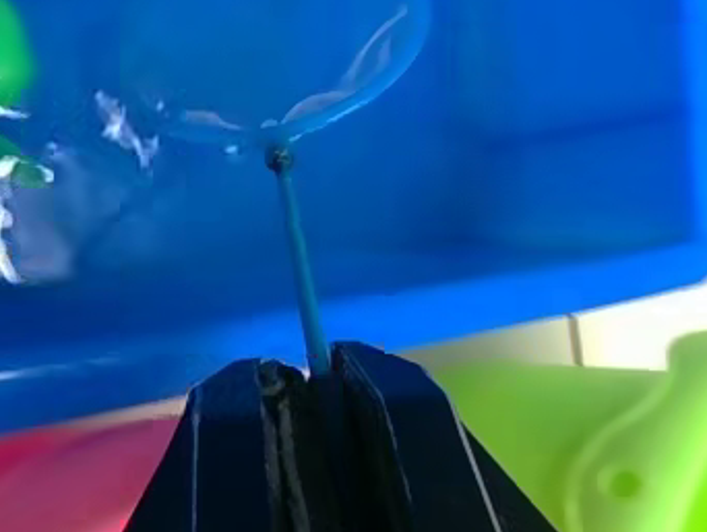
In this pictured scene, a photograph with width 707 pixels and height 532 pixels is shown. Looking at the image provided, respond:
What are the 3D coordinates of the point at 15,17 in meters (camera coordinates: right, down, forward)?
(-0.065, -0.048, 0.150)

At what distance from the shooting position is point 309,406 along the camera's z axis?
0.078 metres

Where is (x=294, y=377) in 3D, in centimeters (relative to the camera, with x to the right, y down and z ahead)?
(-0.6, 1.2, 8.3)

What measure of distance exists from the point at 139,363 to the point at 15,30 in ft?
0.243

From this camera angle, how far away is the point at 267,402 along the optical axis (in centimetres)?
7.6

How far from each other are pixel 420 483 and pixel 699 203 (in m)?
0.164

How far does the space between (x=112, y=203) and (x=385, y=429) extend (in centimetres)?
11.5

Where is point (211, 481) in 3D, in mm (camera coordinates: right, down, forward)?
(-11, 17, 63)

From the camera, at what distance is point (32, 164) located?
156 millimetres

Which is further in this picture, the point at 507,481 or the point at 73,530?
the point at 73,530

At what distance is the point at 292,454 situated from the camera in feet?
0.229

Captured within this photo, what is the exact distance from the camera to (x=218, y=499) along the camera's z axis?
61mm

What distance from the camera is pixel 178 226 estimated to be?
0.579 feet

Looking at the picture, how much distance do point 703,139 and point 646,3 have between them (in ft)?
0.118

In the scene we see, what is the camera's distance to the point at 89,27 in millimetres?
165

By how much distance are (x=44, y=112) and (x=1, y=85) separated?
0.55 inches

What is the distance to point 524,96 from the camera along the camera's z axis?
22.6cm

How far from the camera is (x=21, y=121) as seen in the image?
0.154m

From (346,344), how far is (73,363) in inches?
1.77
